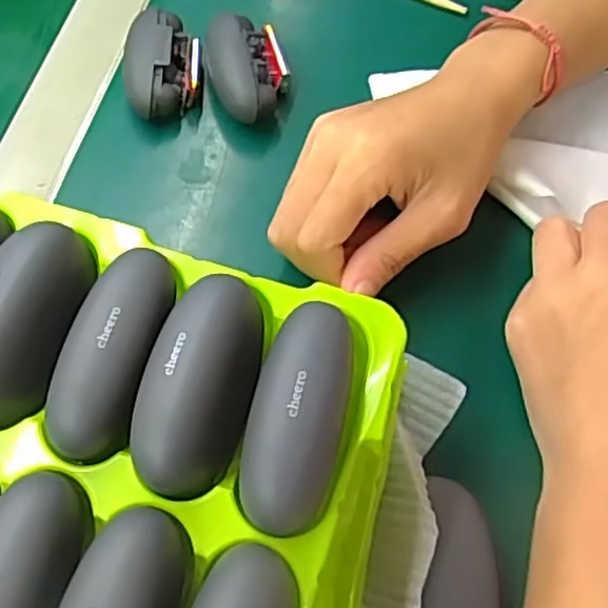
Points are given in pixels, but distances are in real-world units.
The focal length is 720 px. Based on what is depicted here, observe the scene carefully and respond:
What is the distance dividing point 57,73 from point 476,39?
0.217 meters

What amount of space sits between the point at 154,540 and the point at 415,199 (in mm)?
175

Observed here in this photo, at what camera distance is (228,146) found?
360 mm

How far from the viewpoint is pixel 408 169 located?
0.292 metres

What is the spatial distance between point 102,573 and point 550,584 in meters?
0.155

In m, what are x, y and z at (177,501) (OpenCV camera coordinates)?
(-0.038, 0.057, 0.211)

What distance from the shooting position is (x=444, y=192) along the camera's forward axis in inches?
11.91

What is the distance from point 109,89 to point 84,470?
0.769 ft

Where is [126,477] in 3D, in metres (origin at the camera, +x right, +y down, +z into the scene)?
(-0.053, 0.051, 0.212)

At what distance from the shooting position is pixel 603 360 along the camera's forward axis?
27.7cm

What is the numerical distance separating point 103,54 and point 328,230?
0.619 feet

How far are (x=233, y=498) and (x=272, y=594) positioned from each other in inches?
1.18

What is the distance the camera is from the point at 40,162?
0.348 metres

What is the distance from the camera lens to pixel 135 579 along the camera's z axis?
0.627 feet

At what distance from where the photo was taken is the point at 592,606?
0.816ft

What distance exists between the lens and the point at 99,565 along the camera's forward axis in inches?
7.47

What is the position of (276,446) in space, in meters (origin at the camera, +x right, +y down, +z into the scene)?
(-0.008, 0.038, 0.199)

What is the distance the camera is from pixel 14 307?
210mm

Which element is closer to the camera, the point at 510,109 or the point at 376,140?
the point at 376,140
